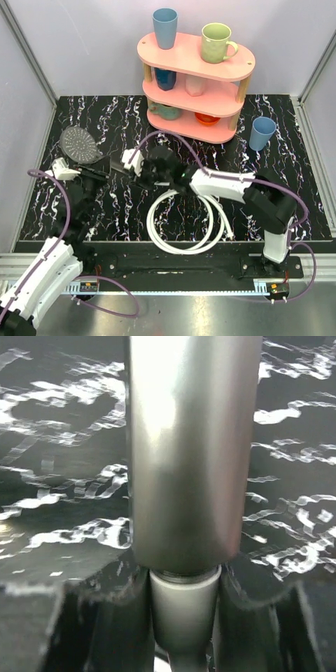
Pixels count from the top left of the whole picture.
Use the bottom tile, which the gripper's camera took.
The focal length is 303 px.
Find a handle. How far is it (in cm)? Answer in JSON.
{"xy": [193, 433], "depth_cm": 6.7}
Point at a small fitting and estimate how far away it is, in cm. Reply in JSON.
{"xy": [184, 598], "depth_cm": 8.9}
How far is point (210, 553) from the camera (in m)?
0.080
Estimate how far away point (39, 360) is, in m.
0.292
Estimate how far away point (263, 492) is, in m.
0.282
